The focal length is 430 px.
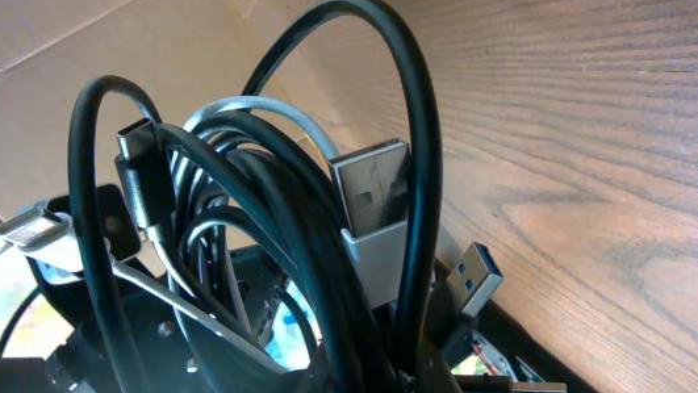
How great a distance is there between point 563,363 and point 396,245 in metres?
0.32

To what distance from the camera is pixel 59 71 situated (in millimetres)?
794

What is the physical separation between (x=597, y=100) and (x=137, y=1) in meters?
0.86

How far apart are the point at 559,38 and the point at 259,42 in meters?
0.72

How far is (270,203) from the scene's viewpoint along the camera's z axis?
0.311 feet

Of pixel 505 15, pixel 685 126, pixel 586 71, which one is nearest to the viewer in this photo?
pixel 685 126

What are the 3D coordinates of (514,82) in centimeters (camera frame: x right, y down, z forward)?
(7.0, -4.8, 17.8)

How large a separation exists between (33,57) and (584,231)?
3.036 feet

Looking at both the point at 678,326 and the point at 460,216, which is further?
the point at 460,216

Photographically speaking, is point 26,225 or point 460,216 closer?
point 26,225

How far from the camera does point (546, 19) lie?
0.14 m

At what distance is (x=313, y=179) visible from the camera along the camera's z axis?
0.10m

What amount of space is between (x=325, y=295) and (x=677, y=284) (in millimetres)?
154

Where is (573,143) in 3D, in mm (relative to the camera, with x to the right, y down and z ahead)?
(90, -21, 166)

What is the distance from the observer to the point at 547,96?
165 millimetres

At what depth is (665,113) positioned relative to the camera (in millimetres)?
121

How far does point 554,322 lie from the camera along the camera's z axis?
0.30m

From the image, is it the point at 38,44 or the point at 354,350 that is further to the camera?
the point at 38,44

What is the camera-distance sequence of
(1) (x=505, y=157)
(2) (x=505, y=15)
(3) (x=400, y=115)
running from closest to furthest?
(2) (x=505, y=15), (1) (x=505, y=157), (3) (x=400, y=115)

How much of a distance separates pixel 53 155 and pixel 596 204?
3.058 feet

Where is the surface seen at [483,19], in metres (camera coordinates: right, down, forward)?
(0.055, -0.072, 0.173)

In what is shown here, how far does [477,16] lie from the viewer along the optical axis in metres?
0.17

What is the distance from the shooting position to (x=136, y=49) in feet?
2.66
